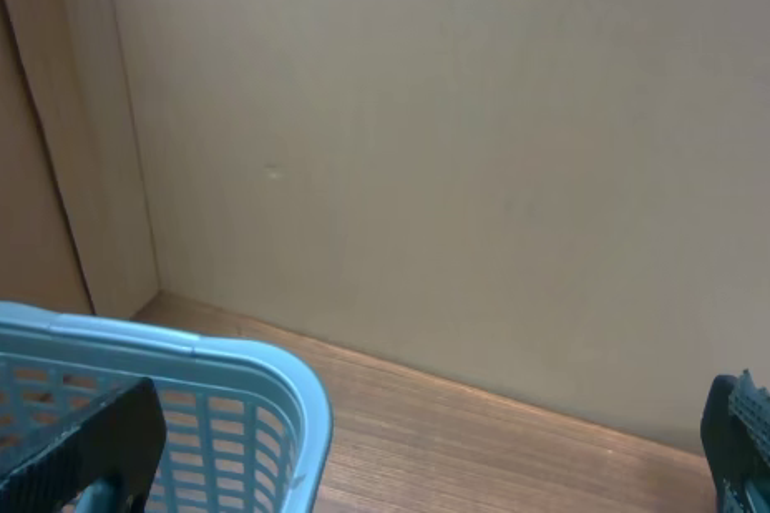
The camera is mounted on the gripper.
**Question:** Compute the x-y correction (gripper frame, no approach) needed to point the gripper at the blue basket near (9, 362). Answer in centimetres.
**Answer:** Left by 30.2 cm and down by 18.7 cm.

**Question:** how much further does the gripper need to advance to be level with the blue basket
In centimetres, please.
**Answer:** 22.2 cm.

